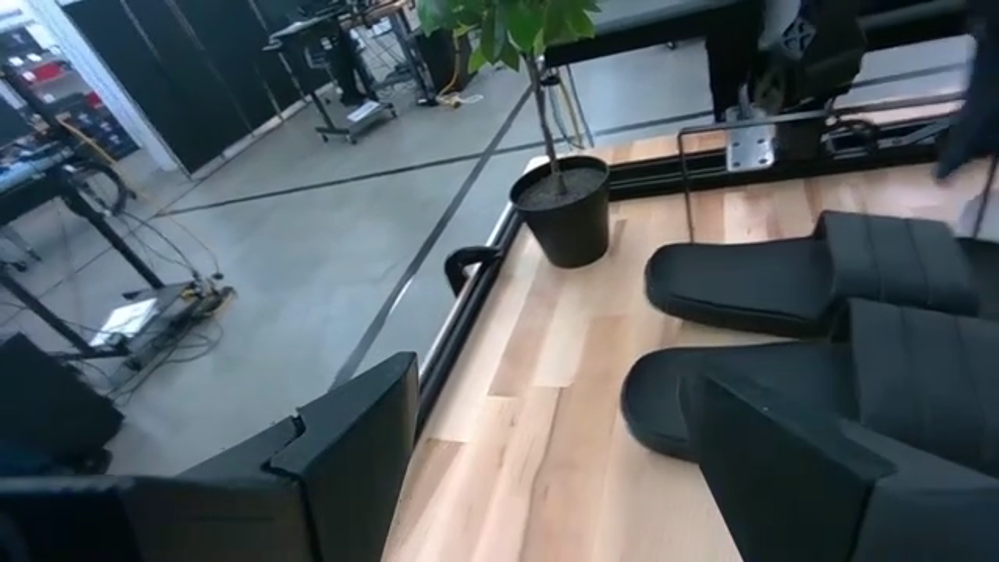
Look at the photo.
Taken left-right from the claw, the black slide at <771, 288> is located one hundred ninety-four millimetres to the right.
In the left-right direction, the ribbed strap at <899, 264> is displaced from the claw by two hundred forty-seven millimetres to the right.
